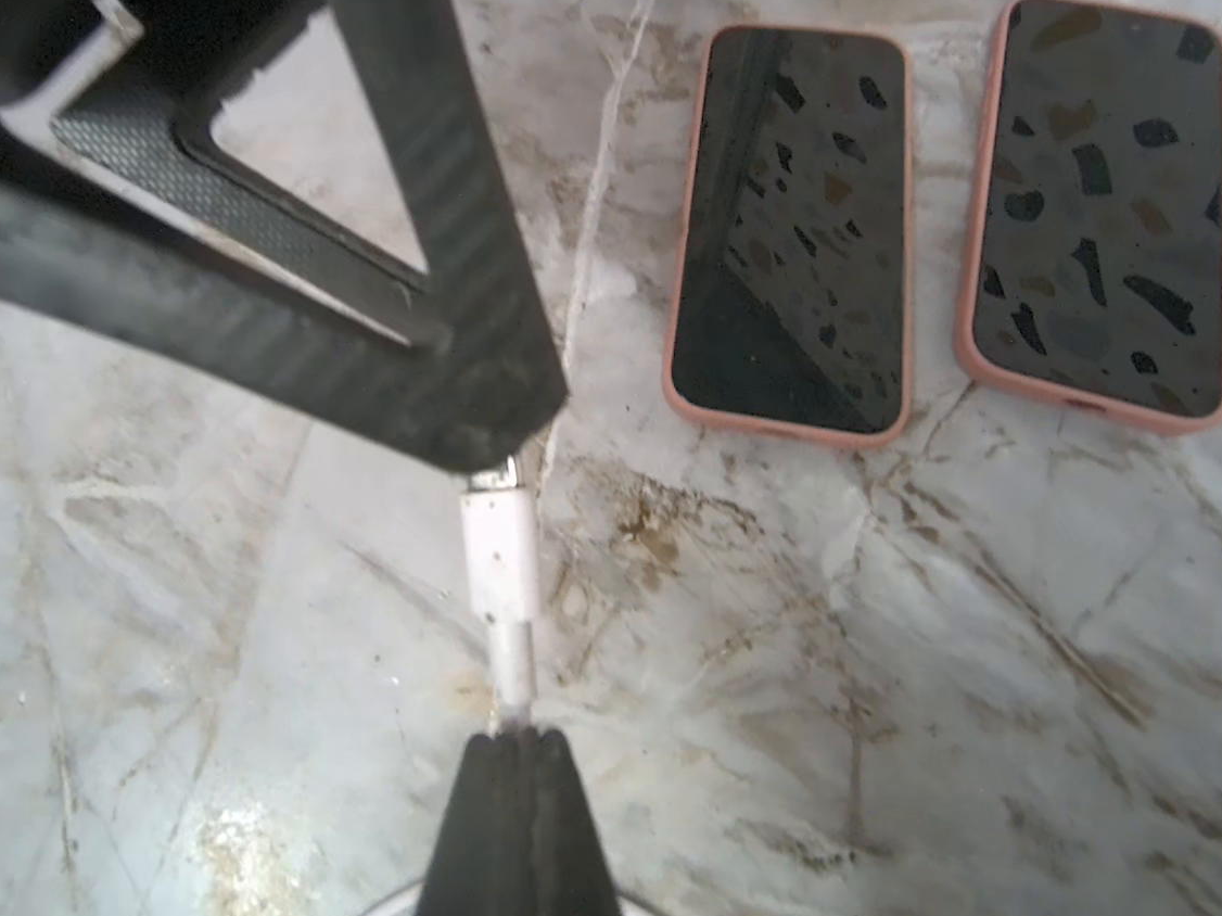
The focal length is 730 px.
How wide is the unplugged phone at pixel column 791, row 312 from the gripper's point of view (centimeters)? I'd put it at 7.3 cm.
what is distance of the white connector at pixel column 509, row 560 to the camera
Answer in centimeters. Its depth is about 9.3 cm.
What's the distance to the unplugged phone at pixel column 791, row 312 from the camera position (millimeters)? About 235 mm.
